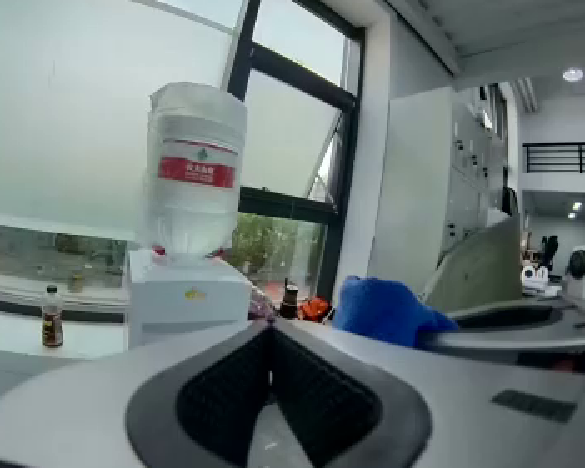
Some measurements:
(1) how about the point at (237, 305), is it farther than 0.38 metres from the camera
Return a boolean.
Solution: True
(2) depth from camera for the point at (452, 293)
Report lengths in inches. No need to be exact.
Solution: The depth is 43 inches.
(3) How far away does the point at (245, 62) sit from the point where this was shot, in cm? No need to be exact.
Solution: Estimated at 116 centimetres.
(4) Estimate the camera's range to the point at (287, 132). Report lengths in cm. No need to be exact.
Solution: Its depth is about 150 centimetres.
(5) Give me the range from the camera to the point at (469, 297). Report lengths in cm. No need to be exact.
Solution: Somewhere near 125 centimetres.
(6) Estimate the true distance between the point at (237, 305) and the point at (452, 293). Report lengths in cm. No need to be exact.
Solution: My estimate is 101 centimetres.
